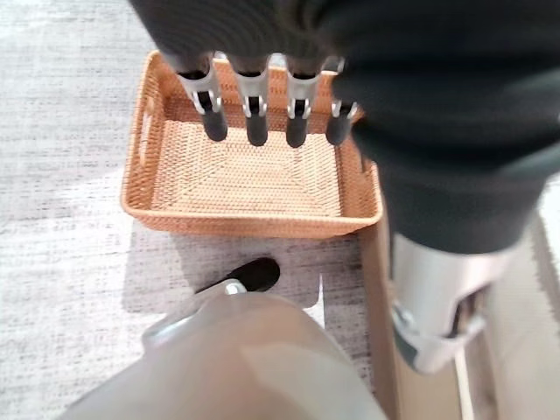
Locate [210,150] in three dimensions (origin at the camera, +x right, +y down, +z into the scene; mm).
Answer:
(-156, -155, 566)

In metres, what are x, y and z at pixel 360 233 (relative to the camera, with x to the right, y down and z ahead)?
(0.145, 0.014, 0.531)

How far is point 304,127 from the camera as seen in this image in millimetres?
173

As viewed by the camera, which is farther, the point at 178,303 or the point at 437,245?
the point at 178,303

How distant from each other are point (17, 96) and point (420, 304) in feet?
2.927

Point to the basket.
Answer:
(248,179)

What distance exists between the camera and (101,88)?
66.3cm

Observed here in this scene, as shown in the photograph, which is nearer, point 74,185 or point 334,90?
point 334,90

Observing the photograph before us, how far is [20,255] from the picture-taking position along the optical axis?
0.510 meters

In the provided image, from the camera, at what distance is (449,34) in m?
0.047

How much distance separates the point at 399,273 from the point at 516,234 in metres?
0.029

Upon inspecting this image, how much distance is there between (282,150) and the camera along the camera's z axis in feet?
1.970

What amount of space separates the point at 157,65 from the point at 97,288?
435mm

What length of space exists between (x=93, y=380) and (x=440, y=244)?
601mm

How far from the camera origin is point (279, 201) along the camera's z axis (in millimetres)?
557

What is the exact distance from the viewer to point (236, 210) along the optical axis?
0.530 m

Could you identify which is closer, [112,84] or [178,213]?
[178,213]

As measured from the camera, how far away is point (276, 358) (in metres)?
0.220
